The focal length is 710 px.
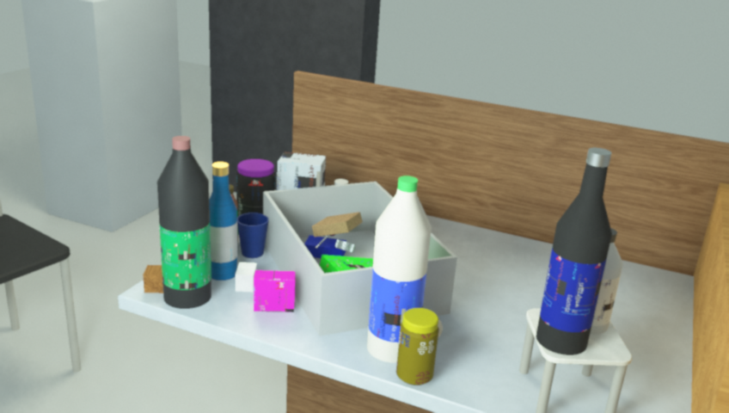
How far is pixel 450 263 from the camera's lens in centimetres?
129.8

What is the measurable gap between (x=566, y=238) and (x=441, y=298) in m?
0.386

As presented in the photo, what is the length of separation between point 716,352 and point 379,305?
0.499m

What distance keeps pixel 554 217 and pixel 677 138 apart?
1.040ft

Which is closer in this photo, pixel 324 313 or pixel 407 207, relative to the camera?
pixel 407 207

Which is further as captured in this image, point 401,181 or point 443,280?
point 443,280

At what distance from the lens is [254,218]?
151.8 centimetres

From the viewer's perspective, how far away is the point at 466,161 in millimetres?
1693

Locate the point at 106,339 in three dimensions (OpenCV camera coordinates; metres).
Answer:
(-0.945, 0.486, 2.615)

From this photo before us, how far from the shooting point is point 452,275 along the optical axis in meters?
1.311

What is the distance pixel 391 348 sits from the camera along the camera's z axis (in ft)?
3.875

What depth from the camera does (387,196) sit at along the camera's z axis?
1.549 m

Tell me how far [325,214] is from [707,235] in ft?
2.643

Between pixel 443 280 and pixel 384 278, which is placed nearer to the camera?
pixel 384 278

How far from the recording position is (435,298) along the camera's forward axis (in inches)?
51.84

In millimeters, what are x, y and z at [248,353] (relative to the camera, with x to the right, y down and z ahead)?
(-423, 532, 2593)

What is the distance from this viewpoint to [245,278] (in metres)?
1.361

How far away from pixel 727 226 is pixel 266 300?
2.728 feet

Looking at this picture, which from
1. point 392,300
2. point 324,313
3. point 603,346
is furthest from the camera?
point 324,313

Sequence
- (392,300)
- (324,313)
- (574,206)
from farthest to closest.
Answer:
1. (324,313)
2. (392,300)
3. (574,206)

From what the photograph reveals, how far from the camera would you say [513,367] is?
3.939 ft

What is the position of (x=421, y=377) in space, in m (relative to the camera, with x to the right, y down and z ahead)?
(0.090, 0.269, 1.128)

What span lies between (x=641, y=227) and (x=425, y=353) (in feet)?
2.372
